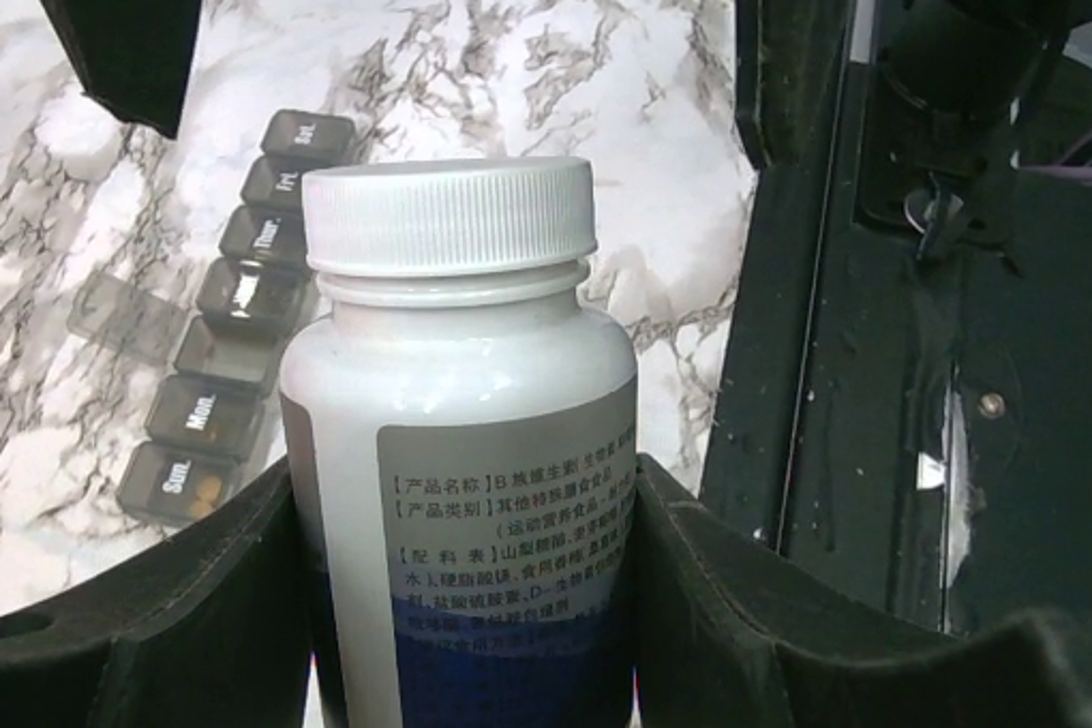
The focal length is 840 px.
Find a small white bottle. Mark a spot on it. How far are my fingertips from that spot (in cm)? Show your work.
Where the fingertips would meet: at (477, 473), depth ≈ 14.9 cm
Small white bottle: at (461, 401), depth ≈ 9.6 cm
Forward = object depth - fingertip depth = 9.6 - 14.9 = -5.3 cm
Right of the fingertips ≈ 0.0 cm
Down from the fingertips ≈ -1.5 cm
Total distance = sqrt(forward^2 + right^2 + down^2) = sqrt((-5.3)^2 + 0.0^2 + (-1.5)^2) = 5.5 cm
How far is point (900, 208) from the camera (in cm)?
39.7
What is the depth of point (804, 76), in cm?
8.0
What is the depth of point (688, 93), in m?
0.434
